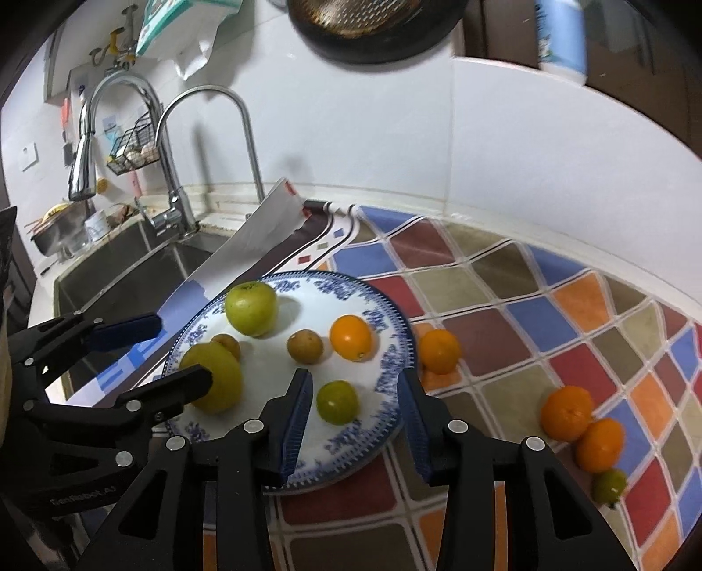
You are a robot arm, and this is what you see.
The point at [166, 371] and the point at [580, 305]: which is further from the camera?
The point at [580, 305]

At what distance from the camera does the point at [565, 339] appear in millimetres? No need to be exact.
210 mm

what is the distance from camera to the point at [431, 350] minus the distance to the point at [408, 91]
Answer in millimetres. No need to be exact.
-48 mm

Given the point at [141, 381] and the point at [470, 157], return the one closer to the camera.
The point at [141, 381]

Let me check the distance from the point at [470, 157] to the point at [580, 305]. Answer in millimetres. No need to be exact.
216 mm

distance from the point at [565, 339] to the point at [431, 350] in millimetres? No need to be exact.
157 mm

